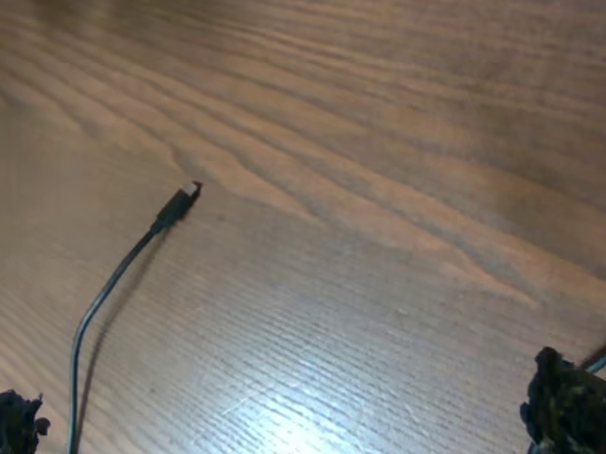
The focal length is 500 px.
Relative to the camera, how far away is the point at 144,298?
0.288 m

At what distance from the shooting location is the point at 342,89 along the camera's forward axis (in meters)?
0.260

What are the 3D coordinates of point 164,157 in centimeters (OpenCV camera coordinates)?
(-8.4, -4.2, 29.6)

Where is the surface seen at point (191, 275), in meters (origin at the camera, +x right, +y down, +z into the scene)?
(-0.064, 0.028, 0.280)

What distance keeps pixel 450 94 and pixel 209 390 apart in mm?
194

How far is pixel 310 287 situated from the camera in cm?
25.4

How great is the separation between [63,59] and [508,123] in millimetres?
290

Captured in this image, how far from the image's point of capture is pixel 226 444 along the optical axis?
0.259 metres

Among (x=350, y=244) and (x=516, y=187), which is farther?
(x=350, y=244)

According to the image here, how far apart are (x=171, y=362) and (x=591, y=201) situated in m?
0.221

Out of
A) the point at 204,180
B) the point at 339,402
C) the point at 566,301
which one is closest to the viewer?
the point at 566,301

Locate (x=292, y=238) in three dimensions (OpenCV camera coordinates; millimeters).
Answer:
(-6, 6, 260)

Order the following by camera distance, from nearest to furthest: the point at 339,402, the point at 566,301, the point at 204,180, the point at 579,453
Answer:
1. the point at 579,453
2. the point at 566,301
3. the point at 339,402
4. the point at 204,180

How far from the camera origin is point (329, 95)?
0.263 metres

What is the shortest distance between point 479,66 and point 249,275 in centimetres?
15.1

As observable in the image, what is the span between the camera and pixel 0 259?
0.338 meters

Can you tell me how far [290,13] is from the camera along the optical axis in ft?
0.909

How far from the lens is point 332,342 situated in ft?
0.806

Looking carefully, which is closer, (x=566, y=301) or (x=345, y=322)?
(x=566, y=301)

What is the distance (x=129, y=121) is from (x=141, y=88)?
2.3 centimetres

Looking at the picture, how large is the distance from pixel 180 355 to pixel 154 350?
1.8 cm

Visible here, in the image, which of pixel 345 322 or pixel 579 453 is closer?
pixel 579 453

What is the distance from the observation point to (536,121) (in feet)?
0.744
